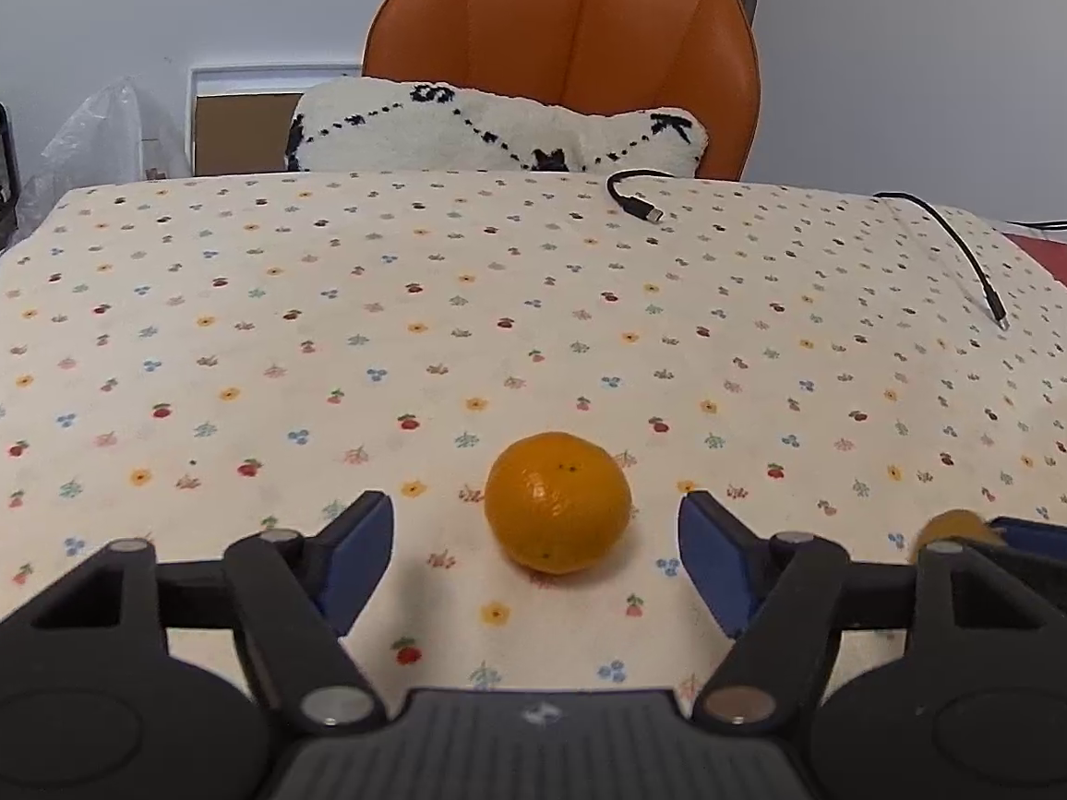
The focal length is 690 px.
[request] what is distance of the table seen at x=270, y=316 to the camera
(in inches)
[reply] The table seen at x=270, y=316 sits about 10.5 in away.
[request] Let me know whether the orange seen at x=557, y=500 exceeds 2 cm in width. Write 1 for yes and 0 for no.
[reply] 1
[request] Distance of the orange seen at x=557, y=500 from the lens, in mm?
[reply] Estimated at 171 mm.
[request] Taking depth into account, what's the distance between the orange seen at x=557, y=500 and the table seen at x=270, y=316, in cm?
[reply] I get 15.7 cm.
